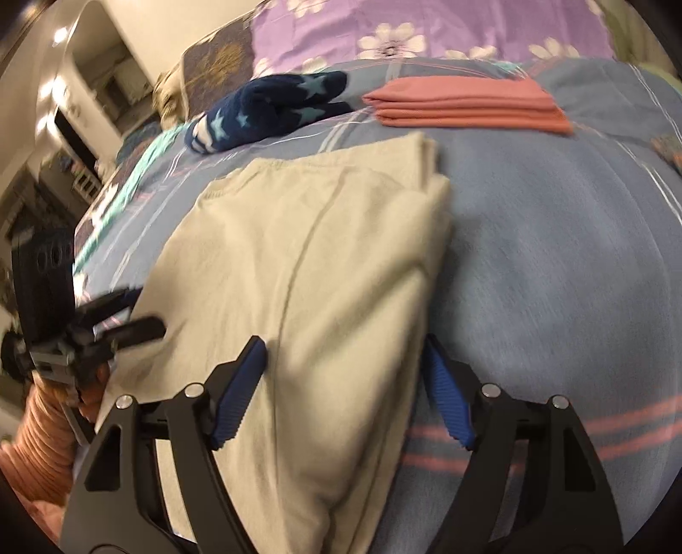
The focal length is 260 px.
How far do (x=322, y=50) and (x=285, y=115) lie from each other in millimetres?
688

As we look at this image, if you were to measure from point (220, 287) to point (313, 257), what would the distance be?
2.71 inches

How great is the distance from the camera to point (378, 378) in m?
0.090

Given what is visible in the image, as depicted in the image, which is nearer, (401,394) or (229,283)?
(401,394)

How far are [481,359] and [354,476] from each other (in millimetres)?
69

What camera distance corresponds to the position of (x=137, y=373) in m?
0.139

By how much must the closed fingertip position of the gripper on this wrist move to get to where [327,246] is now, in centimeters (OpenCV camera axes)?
(-0.8, -4.9, 0.7)

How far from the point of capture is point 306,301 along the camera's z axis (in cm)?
12.0

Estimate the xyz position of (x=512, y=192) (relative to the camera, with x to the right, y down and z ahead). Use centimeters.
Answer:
(10.2, -4.7, 12.8)

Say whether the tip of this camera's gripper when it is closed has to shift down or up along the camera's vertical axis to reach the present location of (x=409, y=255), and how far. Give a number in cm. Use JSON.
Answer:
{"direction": "up", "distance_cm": 4.3}

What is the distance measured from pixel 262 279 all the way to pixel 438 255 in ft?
0.306

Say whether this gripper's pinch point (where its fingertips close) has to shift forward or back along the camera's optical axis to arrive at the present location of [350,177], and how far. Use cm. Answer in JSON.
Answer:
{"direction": "forward", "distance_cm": 3.5}

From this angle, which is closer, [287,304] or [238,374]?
[238,374]

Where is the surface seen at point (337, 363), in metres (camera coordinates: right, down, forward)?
(-0.002, 0.036, 0.099)

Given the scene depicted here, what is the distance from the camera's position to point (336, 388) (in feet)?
0.303

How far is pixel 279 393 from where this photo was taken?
0.324 ft

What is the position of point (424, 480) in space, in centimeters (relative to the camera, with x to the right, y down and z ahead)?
(3.3, 8.3, 7.5)

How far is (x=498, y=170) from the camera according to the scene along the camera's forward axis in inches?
5.61

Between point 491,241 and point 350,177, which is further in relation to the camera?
point 350,177

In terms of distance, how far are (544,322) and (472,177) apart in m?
0.102

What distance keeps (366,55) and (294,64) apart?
0.941ft

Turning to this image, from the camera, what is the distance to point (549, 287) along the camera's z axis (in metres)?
0.092

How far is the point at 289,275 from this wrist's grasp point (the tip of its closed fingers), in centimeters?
4.4

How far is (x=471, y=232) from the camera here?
0.126 meters

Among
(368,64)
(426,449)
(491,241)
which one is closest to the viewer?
(426,449)

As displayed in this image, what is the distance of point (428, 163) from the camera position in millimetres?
151

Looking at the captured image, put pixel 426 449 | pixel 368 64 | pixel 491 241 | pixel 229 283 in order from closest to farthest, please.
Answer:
pixel 426 449
pixel 491 241
pixel 229 283
pixel 368 64
